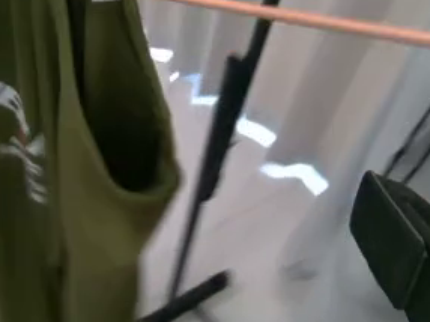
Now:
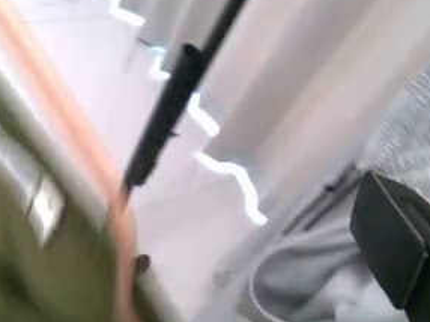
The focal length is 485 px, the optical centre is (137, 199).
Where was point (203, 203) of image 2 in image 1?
[273, 213]
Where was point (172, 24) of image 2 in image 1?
[206, 50]
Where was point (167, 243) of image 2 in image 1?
[246, 257]
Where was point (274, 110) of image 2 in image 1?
[325, 107]
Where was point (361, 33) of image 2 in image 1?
[396, 12]
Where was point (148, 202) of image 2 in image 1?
[218, 221]
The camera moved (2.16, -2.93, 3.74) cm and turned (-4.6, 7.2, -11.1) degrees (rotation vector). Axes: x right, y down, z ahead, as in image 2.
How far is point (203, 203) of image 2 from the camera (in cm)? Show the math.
Same point in image 1: (273, 213)
Lens distortion: small
Without the rotation = (273, 213) rotated by (4.6, -7.2, 11.1) degrees = (208, 194)
Disparity in y = 194 − 203 = -9 px, too small to triangulate
Depth ≈ 146.7 cm
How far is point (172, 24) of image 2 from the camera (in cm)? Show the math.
Same point in image 1: (206, 50)
Lens distortion: small
Without the rotation = (206, 50) rotated by (4.6, -7.2, 11.1) degrees = (177, 19)
Disparity in x = 177 − 172 = 5 px, too small to triangulate
Depth ≈ 161.1 cm
